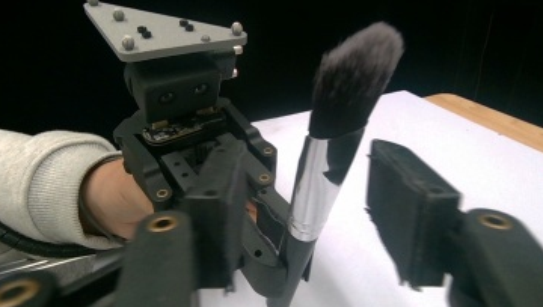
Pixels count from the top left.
camera-to-makeup brush seen at (329,151) distance: 75 mm
spatial distance the makeup brush seen at (329,151) to the spot at pixel (148,193): 111 mm
the spot at pixel (202,130) distance from lens: 194 mm
depth of the spot at pixel (148,193): 158 mm
